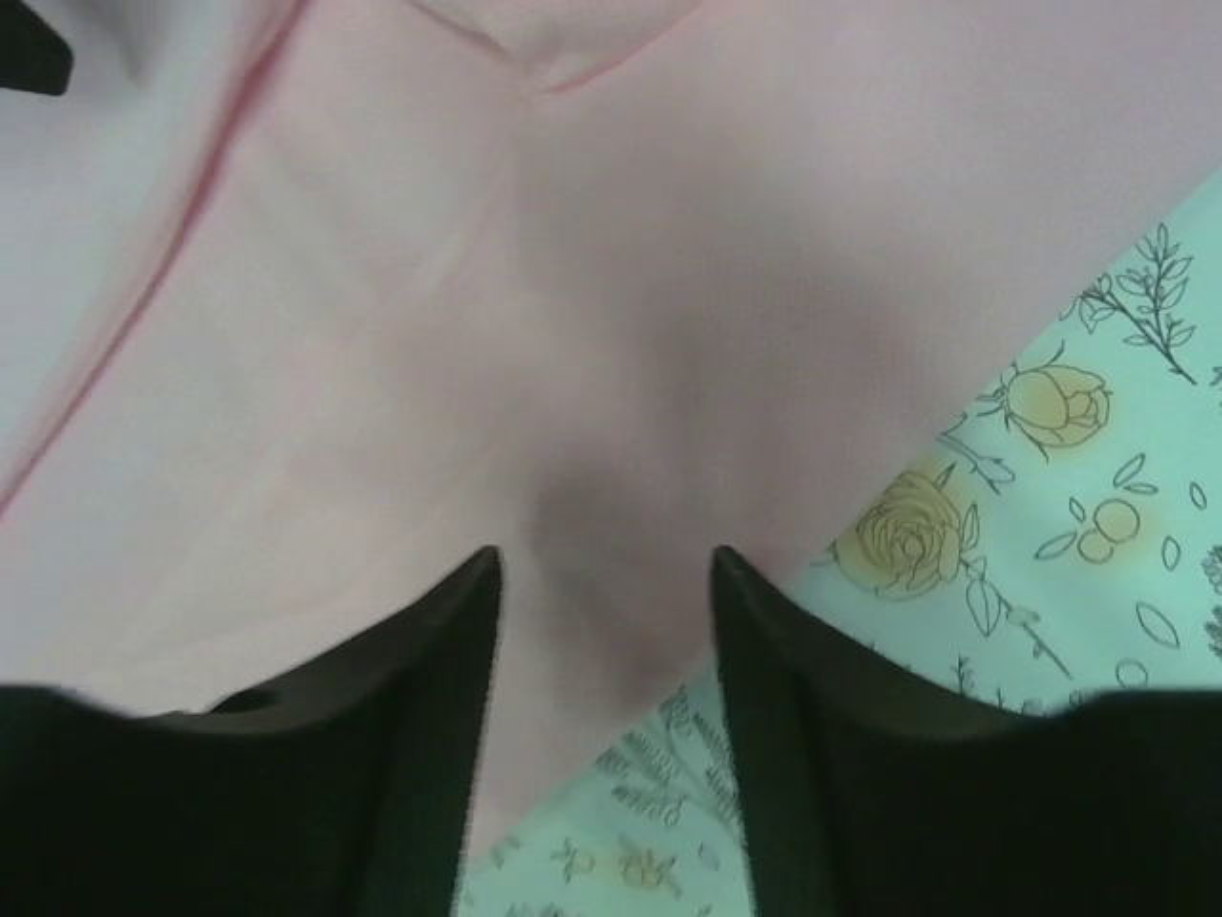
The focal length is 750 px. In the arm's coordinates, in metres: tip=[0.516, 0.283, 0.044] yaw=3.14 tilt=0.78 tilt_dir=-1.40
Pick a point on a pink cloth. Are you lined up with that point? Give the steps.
Pink cloth: at (604, 291)
Where the gripper would land if lowered vertically: (619, 545)
Offset right in the image ~ -0.003 m
Offset up in the image ~ 0.055 m
Image right, in the arm's axes = (cos(yaw), sin(yaw)) = (cos(3.14), sin(3.14)) = (-1.000, 0.002)
Image up, in the arm's axes = (-sin(yaw), cos(yaw)) = (-0.002, -1.000)
Move = offset right * image right + offset up * image up = -0.003 * (-1.000, 0.002) + 0.055 * (-0.002, -1.000) = (0.003, -0.055) m
New position = tip + move = (0.516, 0.283) + (0.003, -0.055) = (0.519, 0.228) m
Length of the move = sqrt(0.003**2 + (-0.055)**2) = 0.055 m
Lined up (within 0.02 m)? 0.055 >= 0.02, so no
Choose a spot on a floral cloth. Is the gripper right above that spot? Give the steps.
Floral cloth: at (1033, 568)
Where the gripper would land if lowered vertically: (619, 545)
Offset right in the image ~ 0.085 m
Offset up in the image ~ -0.002 m
Image right, in the arm's axes = (cos(yaw), sin(yaw)) = (cos(3.14), sin(3.14)) = (-1.000, 0.002)
Image up, in the arm's axes = (-sin(yaw), cos(yaw)) = (-0.002, -1.000)
Move = offset right * image right + offset up * image up = 0.085 * (-1.000, 0.002) + (-0.002) * (-0.002, -1.000) = (-0.085, 0.002) m
New position = tip + move = (0.516, 0.283) + (-0.085, 0.002) = (0.431, 0.285) m
Length of the move = sqrt((-0.085)**2 + 0.002**2) = 0.085 m
Lined up (within 0.02 m)? 0.085 >= 0.02, so no
